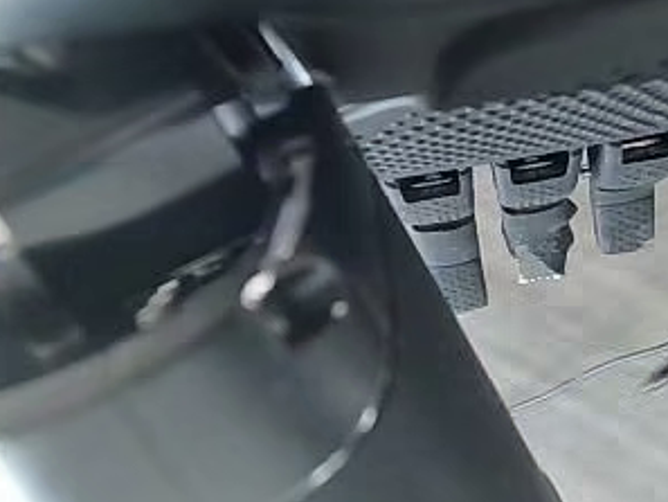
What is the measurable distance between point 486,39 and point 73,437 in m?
0.049

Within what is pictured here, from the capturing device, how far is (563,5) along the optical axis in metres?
0.058

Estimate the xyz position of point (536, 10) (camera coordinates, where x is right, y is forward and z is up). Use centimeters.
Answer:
(1.8, 5.8, 2.2)

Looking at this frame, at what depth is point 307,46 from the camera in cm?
6.2

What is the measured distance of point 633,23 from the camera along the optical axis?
6.0cm

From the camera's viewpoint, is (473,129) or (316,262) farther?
(473,129)

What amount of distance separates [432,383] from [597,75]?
36 mm

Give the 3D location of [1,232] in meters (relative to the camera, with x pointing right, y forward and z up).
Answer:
(-0.030, 0.067, 0.002)

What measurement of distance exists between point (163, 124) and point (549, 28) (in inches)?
1.40

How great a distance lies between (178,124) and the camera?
58 mm

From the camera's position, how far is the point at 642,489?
0.702m

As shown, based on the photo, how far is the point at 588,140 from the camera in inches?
4.54

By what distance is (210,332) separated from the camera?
56 millimetres

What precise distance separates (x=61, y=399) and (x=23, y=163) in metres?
0.019

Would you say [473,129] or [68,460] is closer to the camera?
[68,460]

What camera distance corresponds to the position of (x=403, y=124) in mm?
88

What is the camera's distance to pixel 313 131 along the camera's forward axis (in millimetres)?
61

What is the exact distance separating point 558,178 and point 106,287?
0.112 m

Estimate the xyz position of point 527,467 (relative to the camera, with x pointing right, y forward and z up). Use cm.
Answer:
(2.2, 7.4, -2.4)

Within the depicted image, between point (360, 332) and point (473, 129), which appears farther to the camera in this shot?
point (473, 129)
